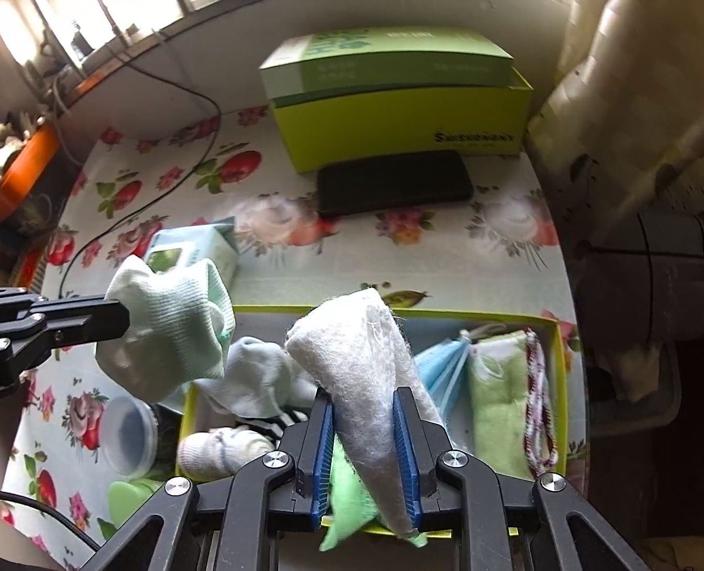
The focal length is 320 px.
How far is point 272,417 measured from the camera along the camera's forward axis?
21.3 centimetres

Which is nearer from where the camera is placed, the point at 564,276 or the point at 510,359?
the point at 510,359

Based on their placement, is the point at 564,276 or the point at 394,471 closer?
the point at 394,471

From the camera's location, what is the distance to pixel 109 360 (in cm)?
13.0

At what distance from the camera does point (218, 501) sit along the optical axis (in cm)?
6.2

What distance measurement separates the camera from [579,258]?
0.365 m

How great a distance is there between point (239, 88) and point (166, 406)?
0.477m

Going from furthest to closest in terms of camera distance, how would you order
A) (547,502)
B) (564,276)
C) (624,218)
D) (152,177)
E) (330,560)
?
(152,177) → (624,218) → (564,276) → (330,560) → (547,502)

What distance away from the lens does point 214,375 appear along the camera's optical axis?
0.484 ft

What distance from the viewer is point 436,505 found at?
63 mm

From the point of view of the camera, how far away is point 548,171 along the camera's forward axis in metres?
0.322

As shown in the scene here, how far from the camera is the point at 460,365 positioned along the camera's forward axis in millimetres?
202

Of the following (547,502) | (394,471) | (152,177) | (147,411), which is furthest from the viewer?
(152,177)

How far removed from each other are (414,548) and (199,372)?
0.193 metres

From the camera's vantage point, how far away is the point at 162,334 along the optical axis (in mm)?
131

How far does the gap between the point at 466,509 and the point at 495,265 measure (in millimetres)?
248

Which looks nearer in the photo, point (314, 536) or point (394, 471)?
point (394, 471)

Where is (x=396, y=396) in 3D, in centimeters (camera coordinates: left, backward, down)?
(-1.6, -11.0, 3.9)

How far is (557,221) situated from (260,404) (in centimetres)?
42.3

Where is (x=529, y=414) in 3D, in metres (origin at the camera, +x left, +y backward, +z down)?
(-0.109, -0.165, 0.077)

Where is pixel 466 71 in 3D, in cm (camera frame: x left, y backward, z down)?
(-10.7, -25.0, -21.1)

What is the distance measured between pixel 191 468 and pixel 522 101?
1.488ft

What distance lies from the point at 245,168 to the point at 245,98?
6.62 inches
